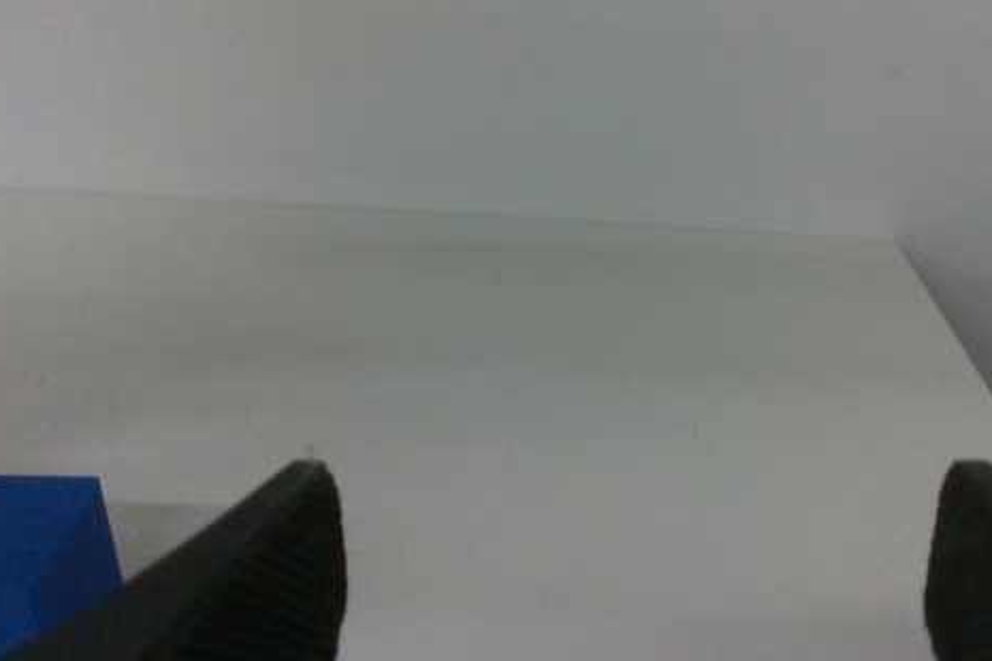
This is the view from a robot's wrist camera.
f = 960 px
Question: Shift needed to aim at the blue cube @ <11, 555>, excluding any forward motion in meters?
Answer: 0.171 m to the left and 0.099 m down.

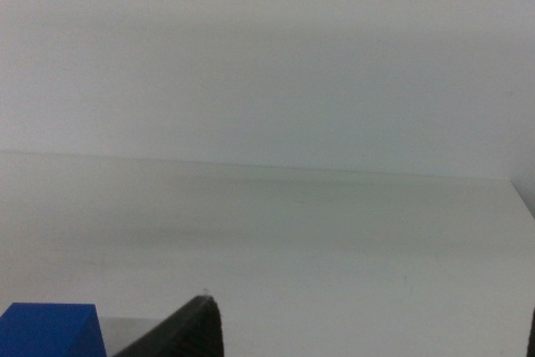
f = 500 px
Question: Shift needed to aim at the blue cube @ <49, 345>, excluding any forward motion in meters?
Answer: 0.171 m to the left and 0.098 m down.

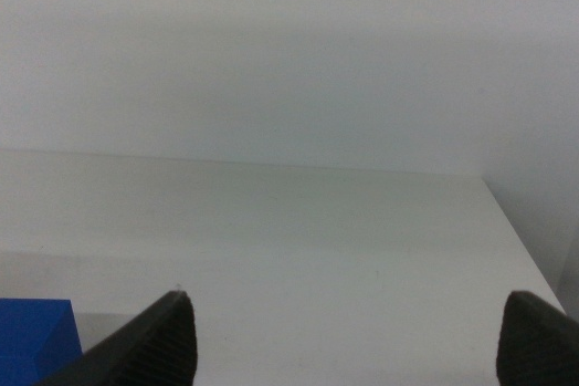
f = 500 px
Question: Shift needed to aim at the blue cube @ <23, 334>, excluding any forward motion in meters?
Answer: 0.174 m to the left and 0.098 m down.

